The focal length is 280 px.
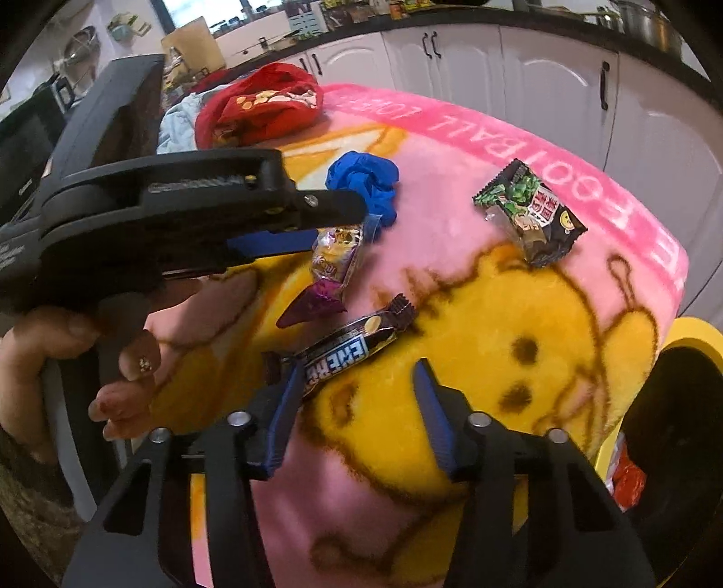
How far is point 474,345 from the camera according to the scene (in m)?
0.12

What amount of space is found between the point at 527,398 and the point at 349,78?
5.075 ft

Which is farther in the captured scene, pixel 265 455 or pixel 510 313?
pixel 510 313

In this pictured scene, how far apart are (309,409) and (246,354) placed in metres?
0.05

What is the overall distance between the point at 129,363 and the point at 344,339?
9.4 cm

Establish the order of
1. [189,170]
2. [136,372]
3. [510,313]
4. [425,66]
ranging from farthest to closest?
1. [425,66]
2. [510,313]
3. [136,372]
4. [189,170]

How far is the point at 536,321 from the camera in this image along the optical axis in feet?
0.38

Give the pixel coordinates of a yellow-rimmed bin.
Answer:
[691, 334]

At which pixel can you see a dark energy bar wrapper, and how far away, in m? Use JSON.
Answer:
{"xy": [348, 348], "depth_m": 0.121}

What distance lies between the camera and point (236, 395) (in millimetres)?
135

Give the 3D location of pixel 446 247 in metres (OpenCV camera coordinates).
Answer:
(0.051, -0.029, 0.156)

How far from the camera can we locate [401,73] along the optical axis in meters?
1.08

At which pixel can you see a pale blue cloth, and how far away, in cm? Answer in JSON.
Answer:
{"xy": [179, 121], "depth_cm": 36.1}

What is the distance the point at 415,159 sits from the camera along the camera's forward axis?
0.731 ft

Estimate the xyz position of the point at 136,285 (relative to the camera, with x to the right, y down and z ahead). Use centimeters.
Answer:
(-8.5, -0.4, 8.1)

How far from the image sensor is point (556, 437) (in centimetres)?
6.2

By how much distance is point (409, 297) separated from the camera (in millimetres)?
143

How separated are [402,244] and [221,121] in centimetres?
35.4

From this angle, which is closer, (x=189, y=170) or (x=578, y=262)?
(x=189, y=170)

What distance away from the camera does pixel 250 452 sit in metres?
0.06
